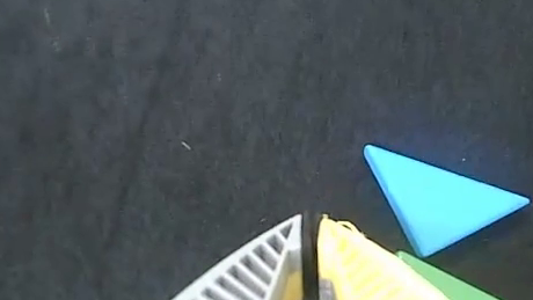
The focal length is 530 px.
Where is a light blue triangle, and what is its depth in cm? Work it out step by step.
Location: (439, 205)
Opposite edges: (419, 255), (448, 170)
Apparent size = √((448 - 419)² + (255 - 170)²) = 90 px
Physical size ≈ 2.5 cm
Distance = focal length · physical size / apparent size = 530 · 2.5 / 90 = 14.7 cm
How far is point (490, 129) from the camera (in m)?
0.153
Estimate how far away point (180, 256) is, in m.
0.141
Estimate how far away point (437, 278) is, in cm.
13.9
